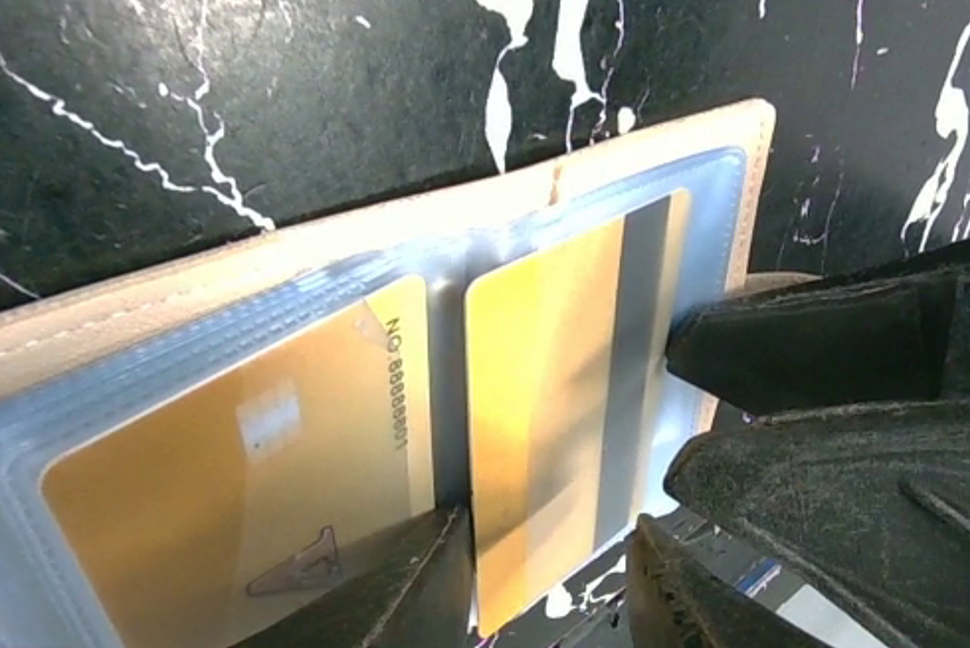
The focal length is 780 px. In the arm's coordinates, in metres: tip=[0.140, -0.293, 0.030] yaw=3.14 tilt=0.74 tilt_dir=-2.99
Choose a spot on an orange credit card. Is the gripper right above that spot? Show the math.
Orange credit card: at (549, 377)
Spot straight below the gripper: (522, 500)
Offset right in the picture ≈ 0.009 m
Offset up in the picture ≈ 0.026 m
Picture right, in the arm's axes = (cos(yaw), sin(yaw)) = (cos(3.14), sin(3.14)) = (-1.000, 0.002)
Picture up, in the arm's axes = (-sin(yaw), cos(yaw)) = (-0.002, -1.000)
Move = offset right × picture right + offset up × picture up = 0.009 × (-1.000, 0.002) + 0.026 × (-0.002, -1.000) = (-0.009, -0.026) m
Target = tip + move = (0.140, -0.293) + (-0.009, -0.026) = (0.131, -0.319) m
Length of the move = √((-0.009)² + (-0.026)²) = 0.028 m
Lined up (within 0.02 m)? 0.028 ≥ 0.02, so no
